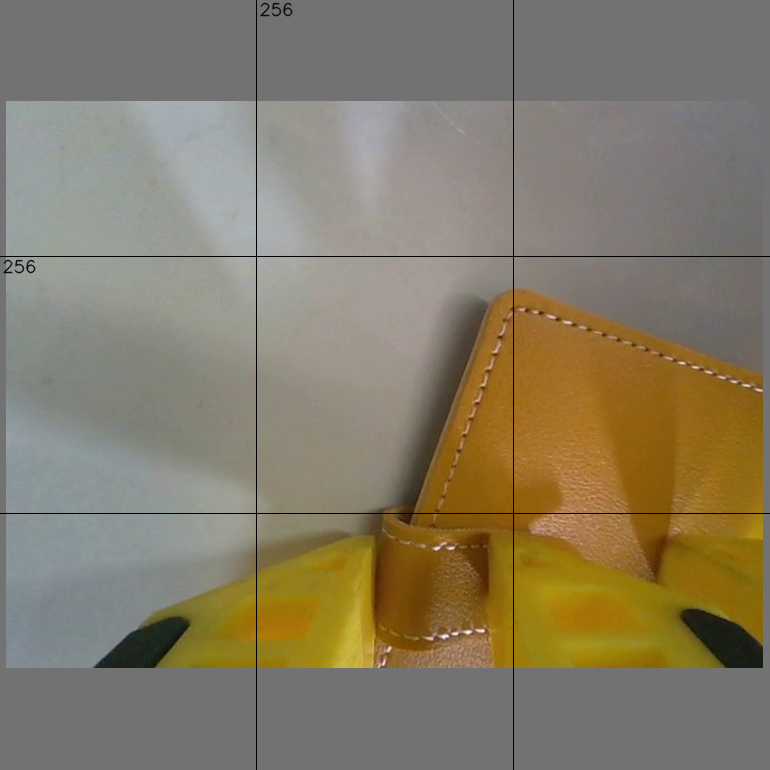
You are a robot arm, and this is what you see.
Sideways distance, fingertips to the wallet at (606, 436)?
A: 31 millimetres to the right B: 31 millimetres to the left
A
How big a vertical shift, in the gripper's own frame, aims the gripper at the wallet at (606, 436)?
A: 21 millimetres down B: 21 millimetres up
B
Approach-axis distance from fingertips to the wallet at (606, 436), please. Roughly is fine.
10 millimetres
